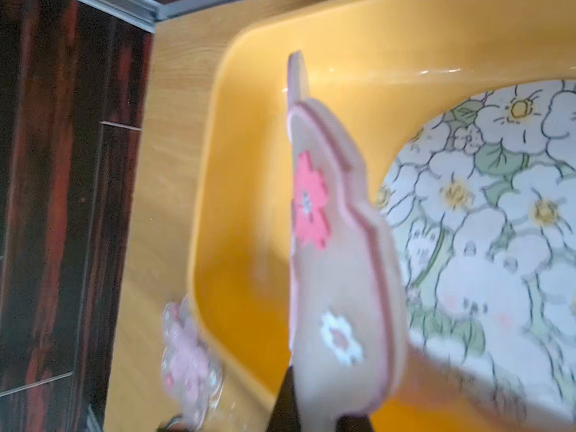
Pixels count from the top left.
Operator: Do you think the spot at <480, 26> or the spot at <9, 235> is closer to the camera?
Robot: The spot at <480, 26>
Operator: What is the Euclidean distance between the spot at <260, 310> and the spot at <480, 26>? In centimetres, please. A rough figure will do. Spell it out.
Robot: Twenty-seven centimetres
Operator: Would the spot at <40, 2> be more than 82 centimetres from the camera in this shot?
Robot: No
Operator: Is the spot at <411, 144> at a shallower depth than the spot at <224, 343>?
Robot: Yes
